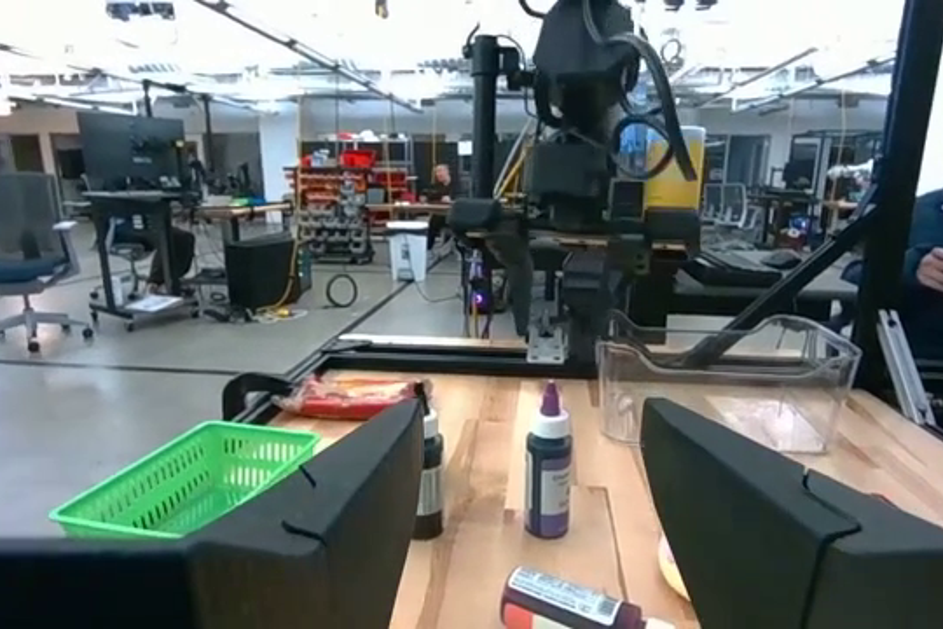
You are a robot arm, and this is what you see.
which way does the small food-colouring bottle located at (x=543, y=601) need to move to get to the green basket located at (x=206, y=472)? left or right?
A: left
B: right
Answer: A
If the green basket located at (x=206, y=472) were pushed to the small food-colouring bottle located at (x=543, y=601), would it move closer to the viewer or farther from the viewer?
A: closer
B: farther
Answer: A
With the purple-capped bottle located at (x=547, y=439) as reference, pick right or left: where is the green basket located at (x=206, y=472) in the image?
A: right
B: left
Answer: B
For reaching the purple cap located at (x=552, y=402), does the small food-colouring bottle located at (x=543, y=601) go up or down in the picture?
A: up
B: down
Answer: A
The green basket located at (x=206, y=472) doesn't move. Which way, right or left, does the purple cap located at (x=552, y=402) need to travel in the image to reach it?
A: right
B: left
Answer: B
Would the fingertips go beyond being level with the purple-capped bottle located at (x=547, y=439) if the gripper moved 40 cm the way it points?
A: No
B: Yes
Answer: B
